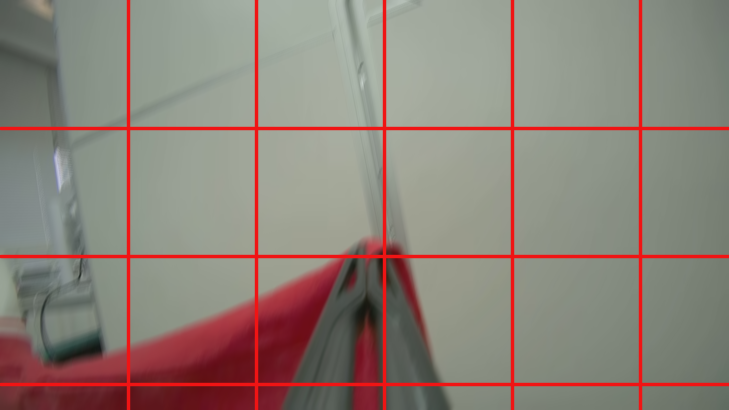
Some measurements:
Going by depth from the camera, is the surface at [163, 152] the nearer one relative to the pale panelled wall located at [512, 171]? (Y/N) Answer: N
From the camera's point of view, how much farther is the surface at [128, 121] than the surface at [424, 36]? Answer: 28.0 cm
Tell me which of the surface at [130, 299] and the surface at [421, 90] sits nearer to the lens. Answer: the surface at [421, 90]
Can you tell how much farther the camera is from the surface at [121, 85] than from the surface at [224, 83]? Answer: 11.8 cm
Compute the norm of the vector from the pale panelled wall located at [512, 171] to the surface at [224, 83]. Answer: 72.1 cm
